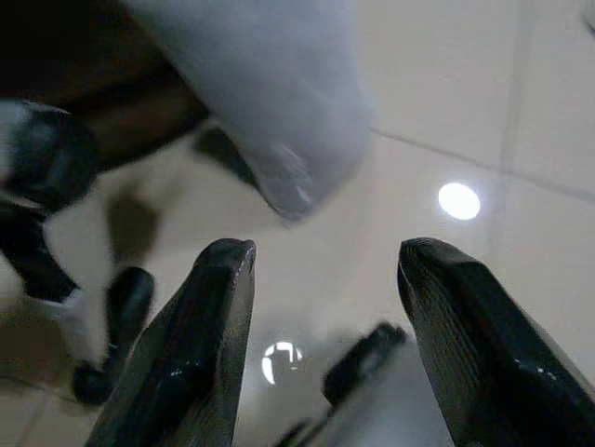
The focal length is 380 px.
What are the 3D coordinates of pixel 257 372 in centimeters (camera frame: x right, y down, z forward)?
(-5.6, 21.6, 54.2)

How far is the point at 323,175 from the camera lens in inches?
21.79

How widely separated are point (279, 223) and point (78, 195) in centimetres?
32.1

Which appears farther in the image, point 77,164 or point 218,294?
point 77,164

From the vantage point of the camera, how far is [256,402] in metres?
0.53

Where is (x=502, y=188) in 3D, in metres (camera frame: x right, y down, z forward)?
(0.348, -0.054, 0.640)

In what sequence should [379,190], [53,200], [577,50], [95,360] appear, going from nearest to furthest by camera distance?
1. [53,200]
2. [95,360]
3. [379,190]
4. [577,50]

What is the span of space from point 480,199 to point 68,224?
0.59m

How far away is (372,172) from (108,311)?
45.0 cm

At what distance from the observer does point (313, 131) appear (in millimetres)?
473

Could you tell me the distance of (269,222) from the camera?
617 mm

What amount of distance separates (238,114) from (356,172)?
0.28 meters

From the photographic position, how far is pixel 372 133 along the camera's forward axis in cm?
67.3

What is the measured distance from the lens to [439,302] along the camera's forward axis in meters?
0.08

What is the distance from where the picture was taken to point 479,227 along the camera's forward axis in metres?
0.61

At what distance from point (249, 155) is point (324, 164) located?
11.4 cm

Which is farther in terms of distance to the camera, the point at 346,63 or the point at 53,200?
the point at 346,63

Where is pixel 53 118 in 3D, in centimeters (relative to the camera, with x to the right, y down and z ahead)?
(-20.4, -8.5, 31.8)

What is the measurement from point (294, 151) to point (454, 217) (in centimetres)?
30.5

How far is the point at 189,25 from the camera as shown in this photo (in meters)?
0.34

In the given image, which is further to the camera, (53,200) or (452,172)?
(452,172)

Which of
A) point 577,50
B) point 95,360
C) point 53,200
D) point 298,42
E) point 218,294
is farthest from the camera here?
point 577,50

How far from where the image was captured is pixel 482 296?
65 mm
